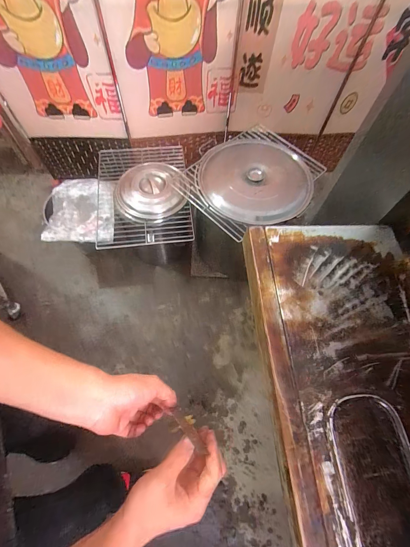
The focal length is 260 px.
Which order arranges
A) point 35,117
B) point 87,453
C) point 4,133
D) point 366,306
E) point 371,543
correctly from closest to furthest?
point 371,543, point 366,306, point 87,453, point 35,117, point 4,133

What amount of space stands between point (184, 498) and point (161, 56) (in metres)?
1.45

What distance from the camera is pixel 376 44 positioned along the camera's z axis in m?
1.16

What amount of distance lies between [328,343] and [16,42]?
152.7 cm

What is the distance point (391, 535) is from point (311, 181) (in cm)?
105.5

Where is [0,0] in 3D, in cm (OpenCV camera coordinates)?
(-70.4, -93.2, 99.5)

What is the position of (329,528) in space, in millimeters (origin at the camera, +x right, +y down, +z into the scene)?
(147, 301, 274)

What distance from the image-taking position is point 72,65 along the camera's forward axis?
1.16m

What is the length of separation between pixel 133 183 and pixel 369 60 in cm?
114.4

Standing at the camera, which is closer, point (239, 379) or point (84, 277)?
point (239, 379)

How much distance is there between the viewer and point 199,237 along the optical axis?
4.916 ft

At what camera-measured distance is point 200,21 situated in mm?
1074

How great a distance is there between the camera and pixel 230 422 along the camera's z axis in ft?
3.55

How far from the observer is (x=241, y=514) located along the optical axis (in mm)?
935

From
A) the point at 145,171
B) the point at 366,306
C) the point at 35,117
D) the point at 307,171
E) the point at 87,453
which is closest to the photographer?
the point at 366,306

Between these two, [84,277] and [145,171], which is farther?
[84,277]

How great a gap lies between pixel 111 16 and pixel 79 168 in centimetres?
77.2

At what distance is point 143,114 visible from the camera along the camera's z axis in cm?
137.8

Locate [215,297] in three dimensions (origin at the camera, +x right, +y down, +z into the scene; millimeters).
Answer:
(58, 139, 1412)

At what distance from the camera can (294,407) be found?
13.22 inches

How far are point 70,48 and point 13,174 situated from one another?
3.318ft

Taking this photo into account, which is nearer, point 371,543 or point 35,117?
point 371,543

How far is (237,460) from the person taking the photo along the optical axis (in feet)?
3.34
